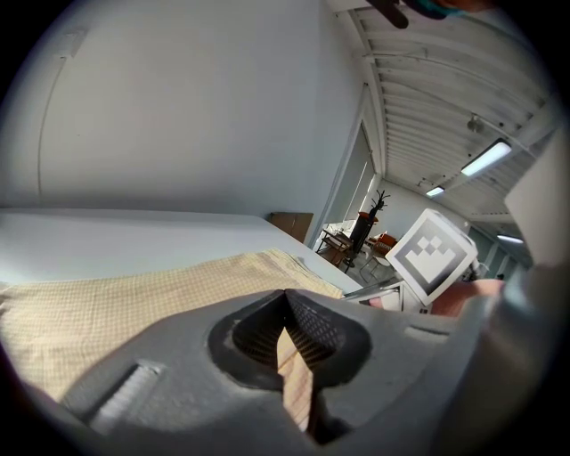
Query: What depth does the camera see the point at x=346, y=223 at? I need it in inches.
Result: Approximately 142.1 inches.
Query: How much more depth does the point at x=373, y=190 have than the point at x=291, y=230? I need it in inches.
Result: Approximately 125.0 inches.
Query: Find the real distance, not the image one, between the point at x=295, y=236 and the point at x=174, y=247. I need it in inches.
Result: Approximately 39.2 inches.
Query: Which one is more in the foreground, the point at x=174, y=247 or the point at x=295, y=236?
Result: The point at x=174, y=247.
